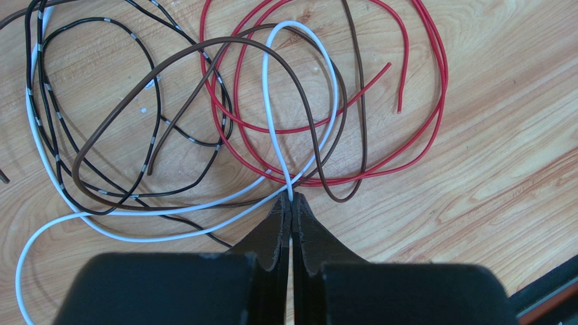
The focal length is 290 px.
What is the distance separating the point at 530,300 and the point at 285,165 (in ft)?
0.628

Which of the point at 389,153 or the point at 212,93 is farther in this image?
the point at 389,153

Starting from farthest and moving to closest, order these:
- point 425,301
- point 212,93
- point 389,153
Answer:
point 389,153
point 212,93
point 425,301

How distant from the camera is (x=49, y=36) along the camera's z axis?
0.411ft

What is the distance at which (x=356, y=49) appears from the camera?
0.490ft

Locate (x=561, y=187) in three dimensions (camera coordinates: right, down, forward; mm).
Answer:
(169, 14, 182)

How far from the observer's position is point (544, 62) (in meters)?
0.168

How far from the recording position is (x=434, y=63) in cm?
15.7

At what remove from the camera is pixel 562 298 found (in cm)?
19.9

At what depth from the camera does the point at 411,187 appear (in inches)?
6.49

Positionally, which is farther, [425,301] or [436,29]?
[436,29]

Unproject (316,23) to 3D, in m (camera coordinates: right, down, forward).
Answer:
(0.011, -0.070, 0.144)

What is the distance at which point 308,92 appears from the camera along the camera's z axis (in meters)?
0.148

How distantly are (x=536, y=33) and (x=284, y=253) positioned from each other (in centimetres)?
19.2

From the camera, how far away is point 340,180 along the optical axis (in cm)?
15.5

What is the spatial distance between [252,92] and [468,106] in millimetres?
121

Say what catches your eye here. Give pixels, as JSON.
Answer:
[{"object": "red cable", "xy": [444, 81]}, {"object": "pale cable", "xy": [266, 88]}, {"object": "black cable", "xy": [157, 102]}, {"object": "brown cable", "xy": [204, 45]}]

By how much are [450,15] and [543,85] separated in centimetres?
7.3
